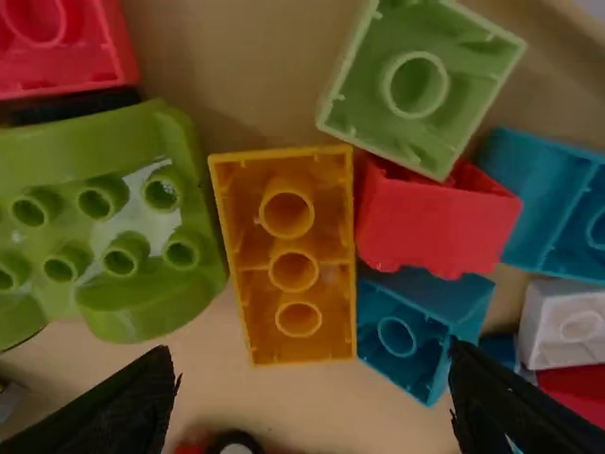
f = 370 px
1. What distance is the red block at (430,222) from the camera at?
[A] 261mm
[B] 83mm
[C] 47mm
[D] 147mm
B
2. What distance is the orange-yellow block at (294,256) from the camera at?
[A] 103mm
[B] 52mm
A
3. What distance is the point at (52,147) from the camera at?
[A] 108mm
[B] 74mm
B
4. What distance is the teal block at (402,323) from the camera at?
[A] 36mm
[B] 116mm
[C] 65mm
B
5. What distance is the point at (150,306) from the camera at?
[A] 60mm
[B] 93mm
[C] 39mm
B
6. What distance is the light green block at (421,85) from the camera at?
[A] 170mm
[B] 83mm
B
